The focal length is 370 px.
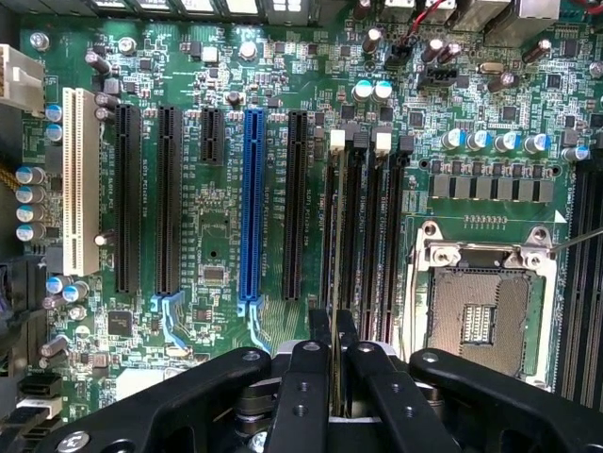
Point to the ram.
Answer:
[335, 298]

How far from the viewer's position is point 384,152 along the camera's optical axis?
6.55 inches

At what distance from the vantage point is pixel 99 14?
0.176 m

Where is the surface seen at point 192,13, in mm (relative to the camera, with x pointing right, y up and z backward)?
(-51, 102, -173)

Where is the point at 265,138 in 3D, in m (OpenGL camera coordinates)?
(-0.017, 0.045, -0.180)

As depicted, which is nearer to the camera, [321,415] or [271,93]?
[321,415]

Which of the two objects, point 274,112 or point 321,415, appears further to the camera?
point 274,112

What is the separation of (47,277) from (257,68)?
0.483 feet

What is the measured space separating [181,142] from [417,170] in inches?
4.63

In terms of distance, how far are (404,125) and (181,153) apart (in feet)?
0.363

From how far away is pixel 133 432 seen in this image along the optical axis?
2.90 inches

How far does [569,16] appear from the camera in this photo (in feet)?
0.580

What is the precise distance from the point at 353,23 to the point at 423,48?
36mm

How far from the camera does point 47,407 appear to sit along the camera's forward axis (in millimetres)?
184

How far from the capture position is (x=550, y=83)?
0.590 feet

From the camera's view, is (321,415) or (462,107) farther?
(462,107)

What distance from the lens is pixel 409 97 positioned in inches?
7.11

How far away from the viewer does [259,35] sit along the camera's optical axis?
17.8 cm
